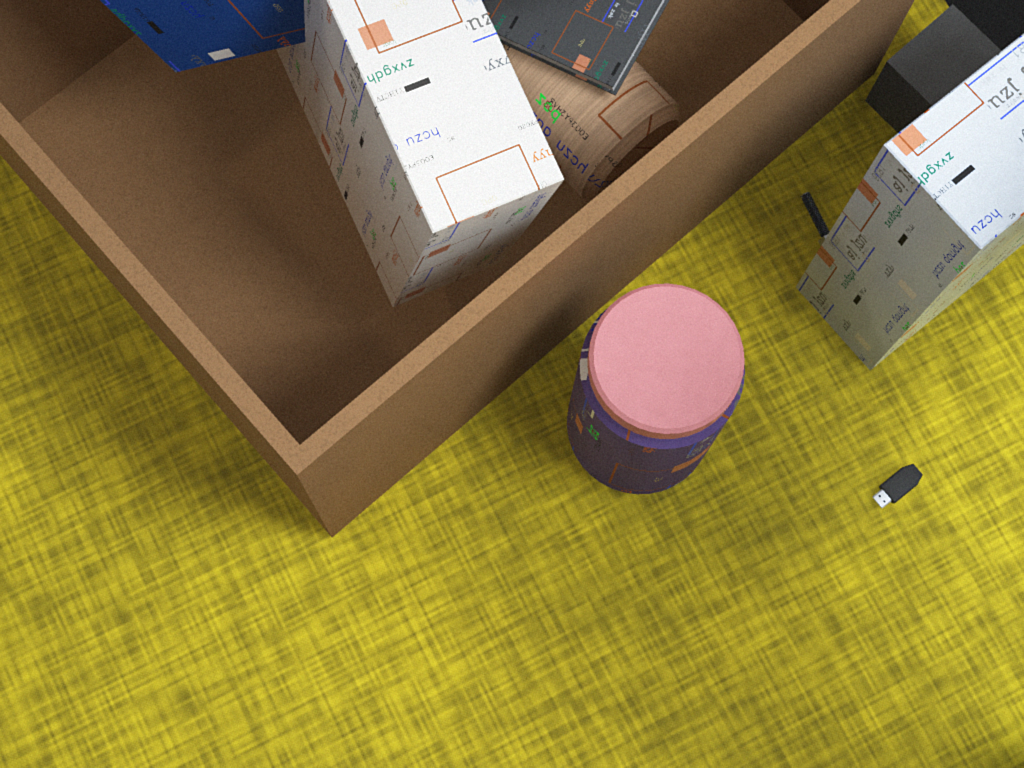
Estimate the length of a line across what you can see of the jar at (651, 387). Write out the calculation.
Real size: about 7.3 cm
Endpoints: (581, 353), (724, 424)
Size in the image = sqrt((724 - 581)^2 + (424 - 353)^2) = 160 px
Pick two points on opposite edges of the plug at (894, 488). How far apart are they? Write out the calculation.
Real size: about 2.9 cm
Endpoints: (876, 503), (918, 469)
Size in the image = sqrt((918 - 876)^2 + (503 - 469)^2) = 54 px
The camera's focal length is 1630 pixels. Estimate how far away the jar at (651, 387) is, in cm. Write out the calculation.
Distance = focal length * real size / size in the image = 1630 * 7.3 / 160 = 74.4 cm
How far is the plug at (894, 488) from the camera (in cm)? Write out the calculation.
Distance = focal length * real size / size in the image = 1630 * 2.9 / 54 = 87.5 cm
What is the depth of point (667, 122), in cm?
84.7
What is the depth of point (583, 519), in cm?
85.6
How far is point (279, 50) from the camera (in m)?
0.838
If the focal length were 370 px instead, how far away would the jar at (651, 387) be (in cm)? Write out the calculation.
Distance = focal length * real size / size in the image = 370 * 7.3 / 160 = 16.9 cm
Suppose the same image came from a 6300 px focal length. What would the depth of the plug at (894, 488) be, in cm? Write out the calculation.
Distance = focal length * real size / size in the image = 6300 * 2.9 / 54 = 338.3 cm
